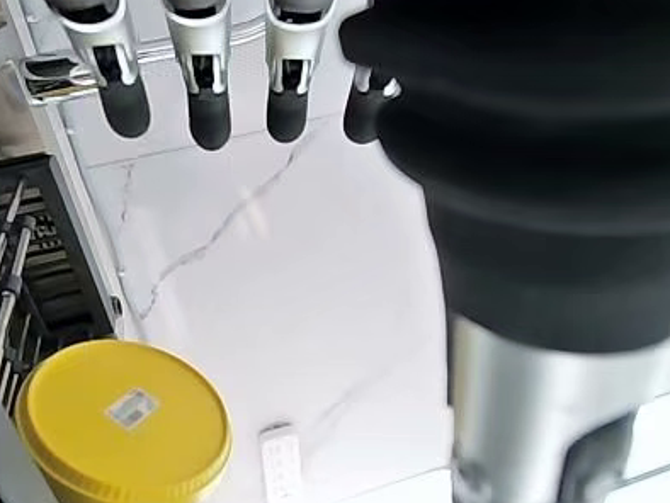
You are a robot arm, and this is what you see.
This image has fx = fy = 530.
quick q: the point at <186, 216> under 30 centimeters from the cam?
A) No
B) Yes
A
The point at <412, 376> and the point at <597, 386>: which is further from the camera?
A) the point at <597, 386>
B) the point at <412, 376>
B
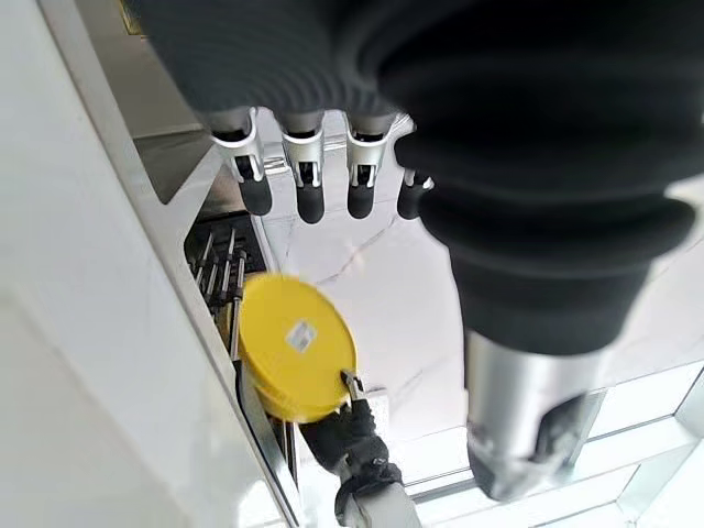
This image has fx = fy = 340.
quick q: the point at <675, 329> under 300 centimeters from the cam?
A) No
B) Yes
B
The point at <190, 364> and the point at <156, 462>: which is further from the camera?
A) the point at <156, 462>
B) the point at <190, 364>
B
